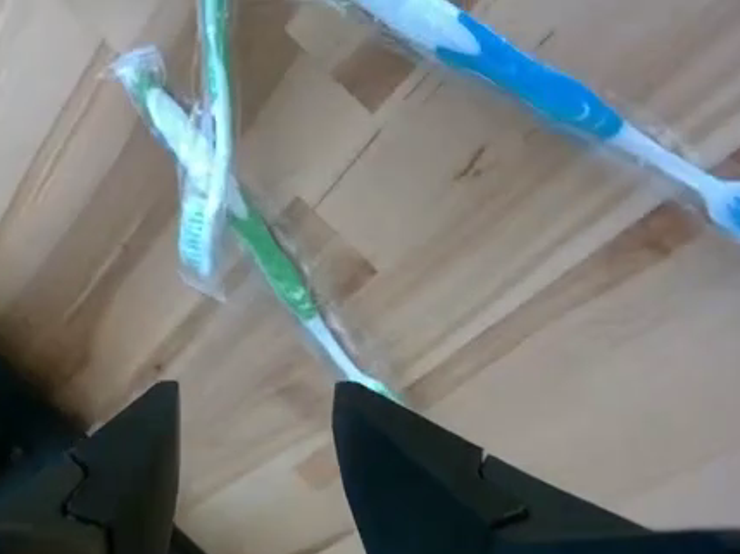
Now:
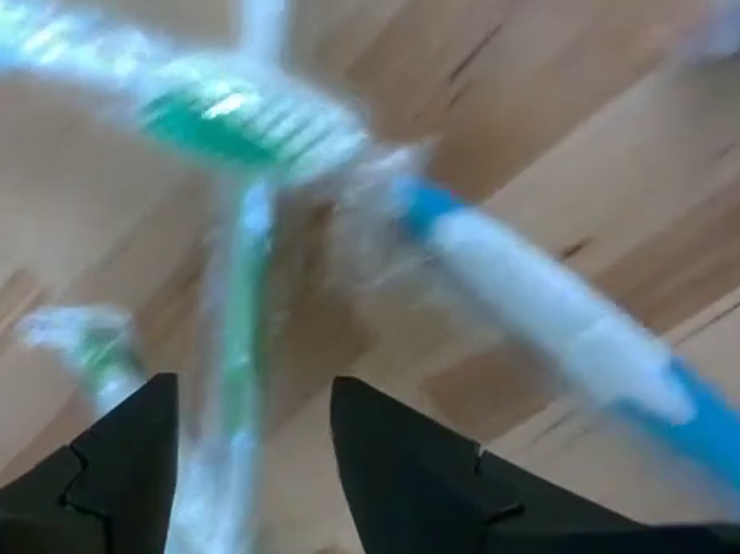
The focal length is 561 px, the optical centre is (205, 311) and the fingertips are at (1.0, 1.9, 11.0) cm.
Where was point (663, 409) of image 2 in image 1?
[460, 49]
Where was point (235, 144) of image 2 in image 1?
out of view
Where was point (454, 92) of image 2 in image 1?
out of view
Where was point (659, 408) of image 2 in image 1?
[458, 48]
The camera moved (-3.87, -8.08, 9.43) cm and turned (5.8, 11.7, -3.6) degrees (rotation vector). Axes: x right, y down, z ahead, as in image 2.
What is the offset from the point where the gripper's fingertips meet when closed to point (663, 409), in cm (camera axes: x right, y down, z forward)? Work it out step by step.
In image 1: (460, 49)
Lens distortion: small
Without the rotation = (460, 49) rotated by (-5.8, -11.7, 3.6) degrees = (337, 141)
Shift in x = 337 - 663 = -326 px
Pixels from centre = 337 - 205 = 132 px
Depth = (focal length · move right - pixels from centre · move ahead) / shift = (561 · (-3.87) - 132 · 9.43) / (-326) = (-2171.07 - 1244.76) / (-326) = -3415.83 / (-326) = 10.5 cm
Right of the camera = (x - centre x) · depth / focal length = (663 - 205) · 10.5 / 561 = 8.6 cm
Down from the camera = (y - centre y) · depth / focal length = (409 - 311) · 10.5 / 561 = 1.8 cm
From the fingertips = (right, down, depth) - fingertips = (8.6, 1.8, 10.5) - (1.0, 1.9, 11.0) = (7.6, -0.1, -0.5) cm
Between the fingers? no
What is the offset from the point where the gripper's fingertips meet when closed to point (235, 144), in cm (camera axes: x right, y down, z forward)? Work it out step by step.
In image 1: out of view, so can't triangulate
Estimated depth ≈ 9.9 cm
Right of the camera = (x - centre x) · depth / focal length = (235 - 205) · 9.9 / 561 = 0.5 cm
Down from the camera = (y - centre y) · depth / focal length = (144 - 311) · 9.9 / 561 = -2.9 cm
From the fingertips = (right, down, depth) - fingertips = (0.5, -2.9, 9.9) - (1.0, 1.9, 11.0) = (-0.5, -4.8, -1.1) cm
Between the fingers? no
